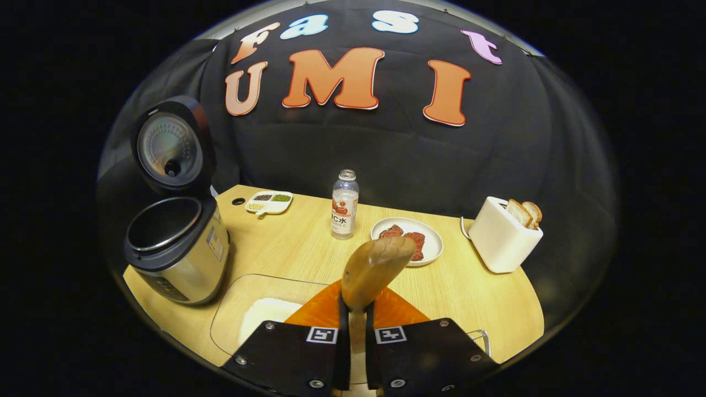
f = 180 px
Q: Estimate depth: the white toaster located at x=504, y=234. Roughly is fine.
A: The white toaster located at x=504, y=234 sits about 33 cm away.
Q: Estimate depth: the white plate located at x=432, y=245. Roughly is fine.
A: The white plate located at x=432, y=245 sits about 46 cm away.
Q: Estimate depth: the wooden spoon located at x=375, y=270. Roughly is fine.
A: The wooden spoon located at x=375, y=270 sits about 8 cm away.
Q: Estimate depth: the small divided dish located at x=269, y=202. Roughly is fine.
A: The small divided dish located at x=269, y=202 sits about 62 cm away.
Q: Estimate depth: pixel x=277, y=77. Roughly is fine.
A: Pixel x=277, y=77 sits about 52 cm away.
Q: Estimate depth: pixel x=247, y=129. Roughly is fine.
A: Pixel x=247, y=129 sits about 68 cm away.
